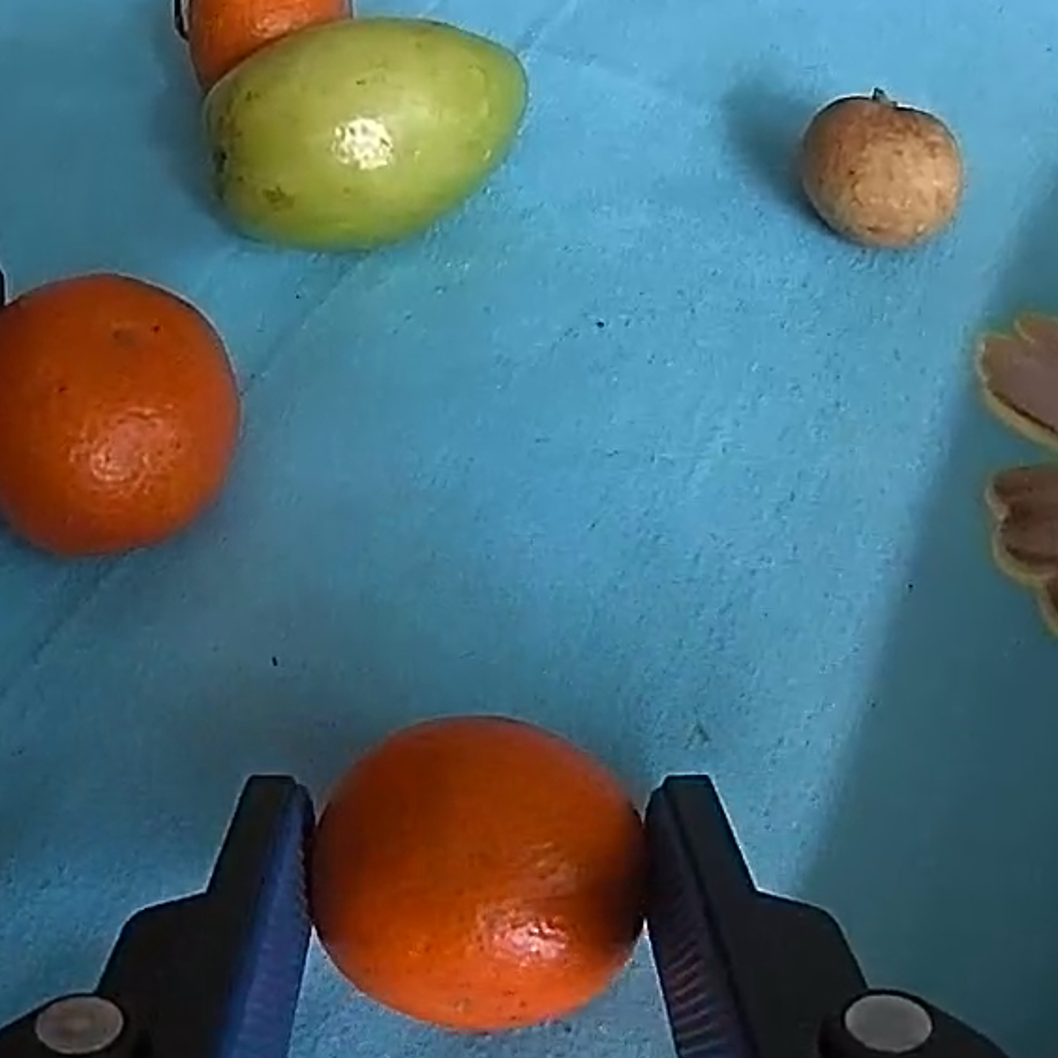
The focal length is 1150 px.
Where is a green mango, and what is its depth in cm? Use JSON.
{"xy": [344, 136], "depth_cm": 16.1}
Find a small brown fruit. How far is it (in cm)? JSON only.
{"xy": [875, 169], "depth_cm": 16.1}
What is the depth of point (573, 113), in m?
0.192
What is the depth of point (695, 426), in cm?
15.8
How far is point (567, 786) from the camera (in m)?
0.112
